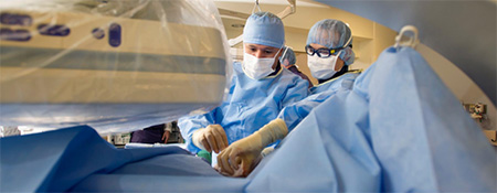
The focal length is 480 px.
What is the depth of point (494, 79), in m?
1.215
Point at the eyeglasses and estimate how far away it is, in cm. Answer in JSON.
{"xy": [321, 51], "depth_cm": 216.3}
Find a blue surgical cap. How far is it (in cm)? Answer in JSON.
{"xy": [332, 38], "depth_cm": 217.9}
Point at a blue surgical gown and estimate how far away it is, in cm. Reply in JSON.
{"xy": [247, 105], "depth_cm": 205.0}
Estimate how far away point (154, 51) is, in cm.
113.8
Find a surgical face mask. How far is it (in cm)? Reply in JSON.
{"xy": [257, 65], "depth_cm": 204.9}
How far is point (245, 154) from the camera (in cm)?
145.3
